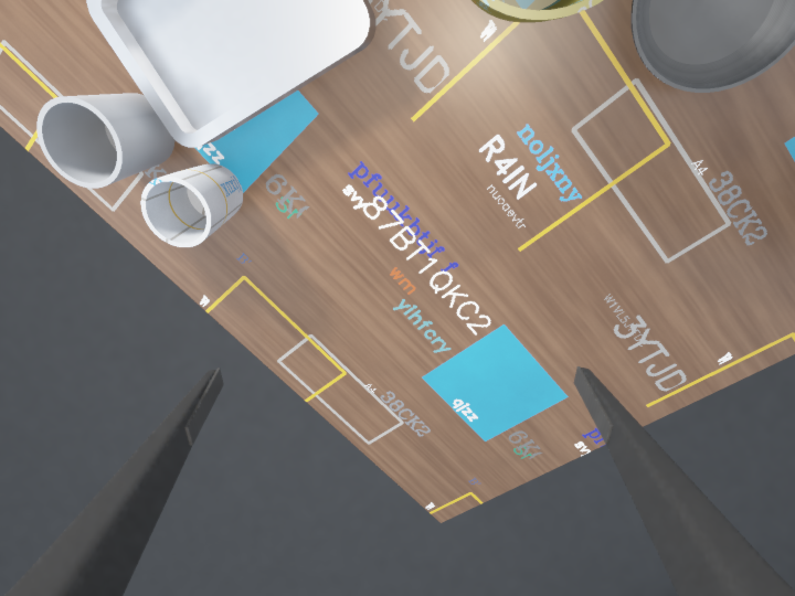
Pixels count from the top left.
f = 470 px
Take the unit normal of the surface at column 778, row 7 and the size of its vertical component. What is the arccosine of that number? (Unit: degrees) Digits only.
37
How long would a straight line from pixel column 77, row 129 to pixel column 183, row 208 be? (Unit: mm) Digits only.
71
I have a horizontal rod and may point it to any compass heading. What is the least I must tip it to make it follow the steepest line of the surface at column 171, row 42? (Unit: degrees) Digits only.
0
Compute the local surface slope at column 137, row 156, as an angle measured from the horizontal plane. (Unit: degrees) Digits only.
88
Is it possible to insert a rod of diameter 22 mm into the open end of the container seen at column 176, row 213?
yep
